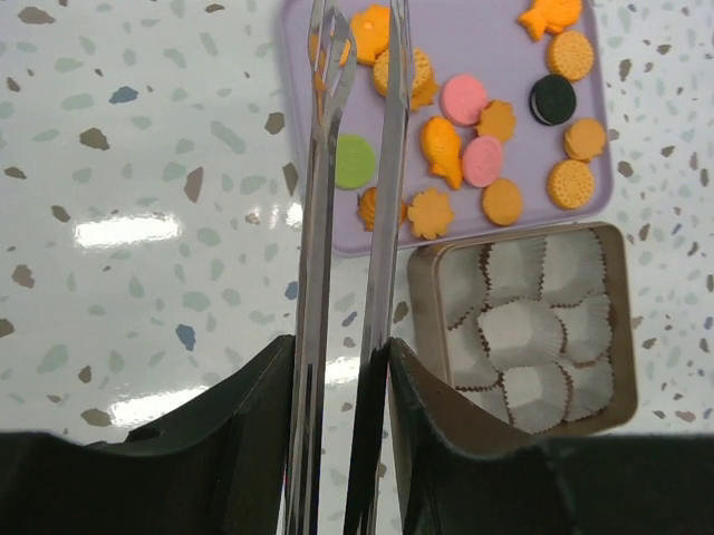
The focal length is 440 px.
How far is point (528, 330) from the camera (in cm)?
41.8
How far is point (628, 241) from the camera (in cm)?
45.3
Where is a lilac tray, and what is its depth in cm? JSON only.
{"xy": [474, 38], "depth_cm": 39.0}
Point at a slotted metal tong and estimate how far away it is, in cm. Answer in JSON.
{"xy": [320, 186], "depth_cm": 13.6}
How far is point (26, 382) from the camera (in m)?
0.304
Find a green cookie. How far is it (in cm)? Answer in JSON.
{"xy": [355, 166], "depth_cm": 35.5}
